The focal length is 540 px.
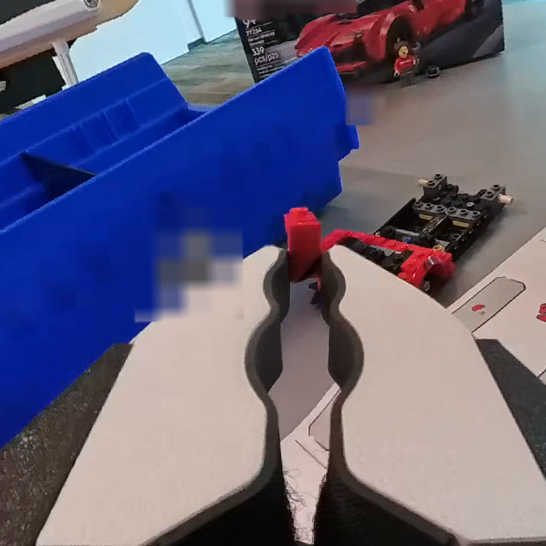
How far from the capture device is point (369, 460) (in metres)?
0.072

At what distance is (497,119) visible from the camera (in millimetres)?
430

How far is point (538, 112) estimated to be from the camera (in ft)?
1.371

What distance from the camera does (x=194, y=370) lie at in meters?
0.090
